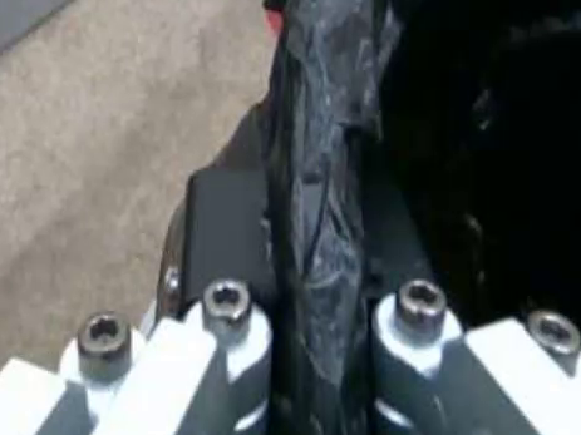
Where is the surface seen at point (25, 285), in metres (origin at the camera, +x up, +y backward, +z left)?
(-0.039, -0.455, 0.203)

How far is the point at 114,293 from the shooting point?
47.6 centimetres

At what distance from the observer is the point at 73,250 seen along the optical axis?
1.585 ft

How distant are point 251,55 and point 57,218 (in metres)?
0.272

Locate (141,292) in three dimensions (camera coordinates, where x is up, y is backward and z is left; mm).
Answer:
(-45, -485, 119)

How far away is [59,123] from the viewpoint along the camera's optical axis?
21.39 inches

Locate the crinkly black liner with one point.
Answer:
(328,124)

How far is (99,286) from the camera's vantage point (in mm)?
475

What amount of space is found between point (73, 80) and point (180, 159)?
0.122 metres

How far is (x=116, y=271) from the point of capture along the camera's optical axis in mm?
486

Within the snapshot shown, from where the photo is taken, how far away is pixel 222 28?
68.6 centimetres

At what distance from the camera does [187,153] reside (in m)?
0.574

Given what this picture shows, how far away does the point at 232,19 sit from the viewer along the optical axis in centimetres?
70.0
